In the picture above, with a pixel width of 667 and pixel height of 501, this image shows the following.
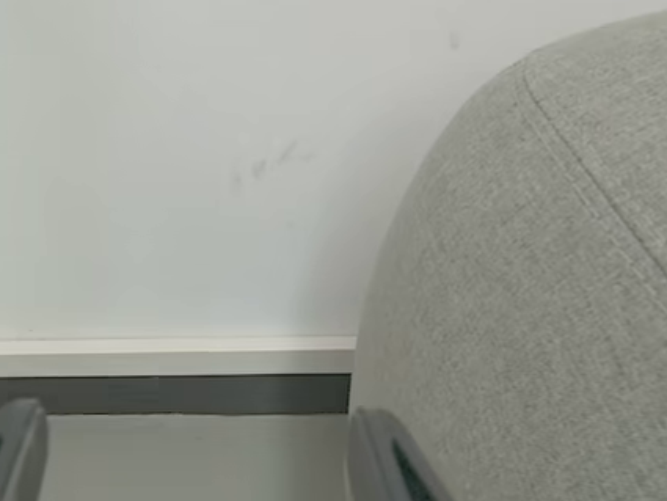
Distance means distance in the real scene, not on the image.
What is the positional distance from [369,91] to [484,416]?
0.279 m

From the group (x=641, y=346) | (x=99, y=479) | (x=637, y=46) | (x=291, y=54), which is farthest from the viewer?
(x=99, y=479)

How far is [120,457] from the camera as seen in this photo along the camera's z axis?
527 millimetres

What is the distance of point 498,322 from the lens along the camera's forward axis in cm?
21.9

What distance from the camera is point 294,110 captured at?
454mm

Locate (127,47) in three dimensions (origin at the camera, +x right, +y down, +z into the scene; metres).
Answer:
(-0.113, -0.110, 0.423)

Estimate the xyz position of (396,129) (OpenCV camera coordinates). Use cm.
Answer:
(3.3, -6.8, 46.8)

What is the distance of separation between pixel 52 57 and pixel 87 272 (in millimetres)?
140

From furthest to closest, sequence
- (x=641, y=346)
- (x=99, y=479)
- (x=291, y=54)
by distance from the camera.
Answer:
(x=99, y=479) → (x=291, y=54) → (x=641, y=346)

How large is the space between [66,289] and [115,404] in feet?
0.348

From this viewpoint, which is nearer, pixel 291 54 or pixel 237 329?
pixel 291 54

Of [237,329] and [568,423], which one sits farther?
[237,329]

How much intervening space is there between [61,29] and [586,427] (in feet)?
1.148

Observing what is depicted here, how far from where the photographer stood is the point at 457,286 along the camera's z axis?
0.808ft

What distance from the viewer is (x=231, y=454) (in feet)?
1.770

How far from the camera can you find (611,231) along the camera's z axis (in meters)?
0.205

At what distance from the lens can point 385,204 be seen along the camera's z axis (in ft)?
1.617

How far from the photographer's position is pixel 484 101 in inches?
11.92

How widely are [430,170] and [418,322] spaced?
6.9cm

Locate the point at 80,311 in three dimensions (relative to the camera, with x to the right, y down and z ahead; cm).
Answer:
(-17.6, 4.0, 51.2)

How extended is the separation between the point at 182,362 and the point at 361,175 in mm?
179

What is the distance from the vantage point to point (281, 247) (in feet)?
1.648

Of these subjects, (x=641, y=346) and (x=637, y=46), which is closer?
(x=641, y=346)
